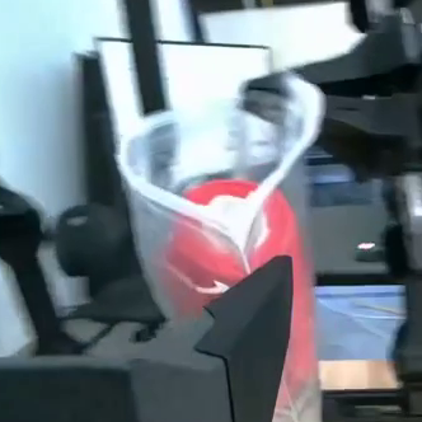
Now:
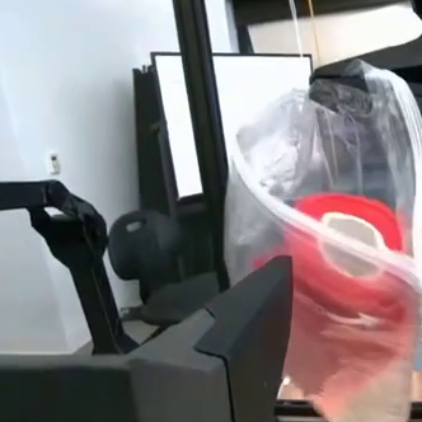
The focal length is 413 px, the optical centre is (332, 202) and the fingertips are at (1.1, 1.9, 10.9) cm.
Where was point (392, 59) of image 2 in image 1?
[324, 71]
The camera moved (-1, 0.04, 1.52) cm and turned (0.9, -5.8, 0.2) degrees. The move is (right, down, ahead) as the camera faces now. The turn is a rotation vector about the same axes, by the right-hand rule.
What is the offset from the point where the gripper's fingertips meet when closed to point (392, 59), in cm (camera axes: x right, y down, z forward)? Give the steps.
Same point in image 1: (324, 71)
Lens distortion: small
Corrected for the turn = (324, 71) rotated by (-0.9, 5.8, -0.2) degrees = (365, 78)
Shift in x = 365 - 392 = -27 px
Pixels from centre = 365 - 332 = 33 px
Depth = (focal length * move right - pixels from centre * move ahead) / shift = (413 * (-1) - 33 * 1.52) / (-27) = (-413 - 50.16) / (-27) = -463.16 / (-27) = 17.2 cm
Right of the camera = (x - centre x) * depth / focal length = (392 - 332) * 17.2 / 413 = 2.5 cm
Down from the camera = (y - centre y) * depth / focal length = (59 - 202) * 17.2 / 413 = -6.0 cm
From the fingertips = (right, down, depth) - fingertips = (2.5, -6.0, 17.2) - (1.1, 1.9, 10.9) = (1.4, -7.9, 6.3) cm
Between the fingers? no
